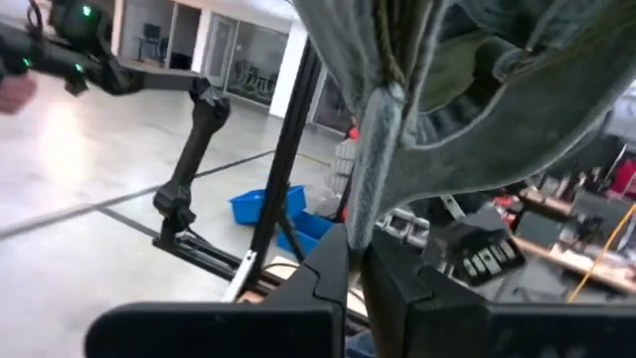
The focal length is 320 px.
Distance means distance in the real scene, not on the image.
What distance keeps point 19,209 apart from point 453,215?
9.139 ft

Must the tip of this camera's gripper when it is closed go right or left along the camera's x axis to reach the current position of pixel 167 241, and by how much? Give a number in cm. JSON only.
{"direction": "left", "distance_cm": 41.3}

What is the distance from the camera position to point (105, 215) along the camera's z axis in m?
2.380

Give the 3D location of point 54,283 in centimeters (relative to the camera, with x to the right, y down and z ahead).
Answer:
(-140.9, 54.7, 168.8)

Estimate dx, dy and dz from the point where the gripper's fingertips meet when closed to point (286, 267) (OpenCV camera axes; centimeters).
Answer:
(-10.4, 22.6, 80.3)

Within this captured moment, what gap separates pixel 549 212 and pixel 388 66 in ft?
8.154

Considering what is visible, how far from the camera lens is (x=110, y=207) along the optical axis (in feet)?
8.092

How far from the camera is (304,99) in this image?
649 millimetres

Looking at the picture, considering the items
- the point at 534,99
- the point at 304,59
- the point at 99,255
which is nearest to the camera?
the point at 534,99

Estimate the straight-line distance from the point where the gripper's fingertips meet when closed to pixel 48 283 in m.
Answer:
2.195

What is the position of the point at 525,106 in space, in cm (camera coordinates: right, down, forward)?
(6.2, -2.2, 9.6)

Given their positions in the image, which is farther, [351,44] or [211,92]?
[211,92]

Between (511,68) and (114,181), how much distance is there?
128.99 inches

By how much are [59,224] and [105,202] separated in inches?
15.03

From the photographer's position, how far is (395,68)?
74 mm

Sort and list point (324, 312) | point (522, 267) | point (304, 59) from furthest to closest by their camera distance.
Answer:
point (304, 59) > point (522, 267) > point (324, 312)

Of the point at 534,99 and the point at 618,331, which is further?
the point at 534,99

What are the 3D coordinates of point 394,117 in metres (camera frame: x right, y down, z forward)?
(0.017, -0.015, 0.075)

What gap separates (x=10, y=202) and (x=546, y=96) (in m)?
2.982

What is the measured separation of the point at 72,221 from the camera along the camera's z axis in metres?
2.211

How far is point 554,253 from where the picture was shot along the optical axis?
2.037 meters

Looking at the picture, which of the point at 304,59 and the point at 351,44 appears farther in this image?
the point at 304,59

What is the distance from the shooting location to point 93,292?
1.713m

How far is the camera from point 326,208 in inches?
118.18

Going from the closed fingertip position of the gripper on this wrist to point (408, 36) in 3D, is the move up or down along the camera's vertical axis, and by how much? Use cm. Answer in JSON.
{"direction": "up", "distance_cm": 5.1}

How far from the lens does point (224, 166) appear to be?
12.296 ft
